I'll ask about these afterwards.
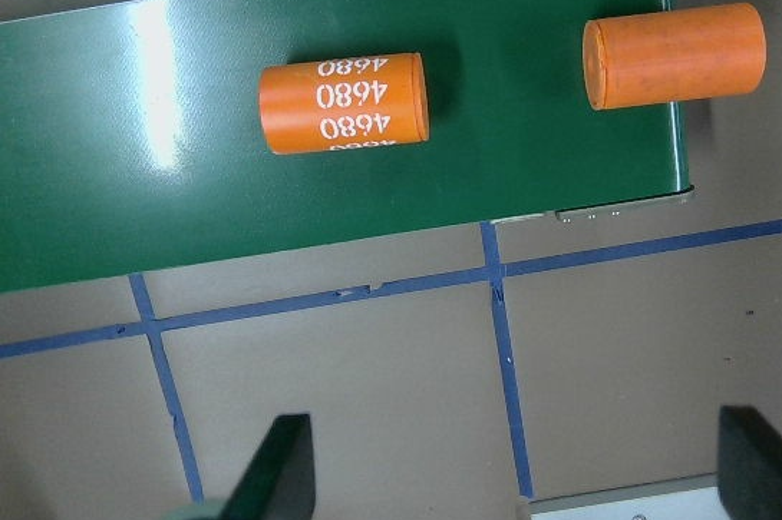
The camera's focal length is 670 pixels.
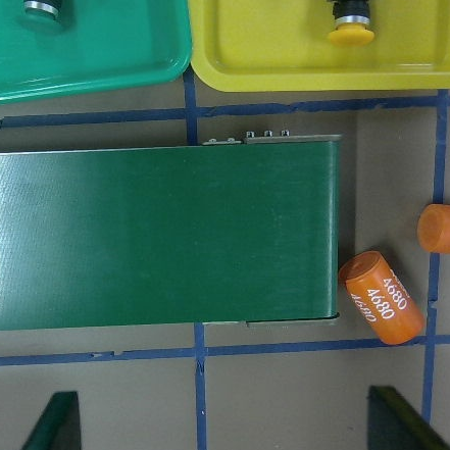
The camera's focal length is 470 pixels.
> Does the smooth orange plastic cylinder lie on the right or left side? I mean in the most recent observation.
right
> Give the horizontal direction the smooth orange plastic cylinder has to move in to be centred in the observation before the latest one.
left
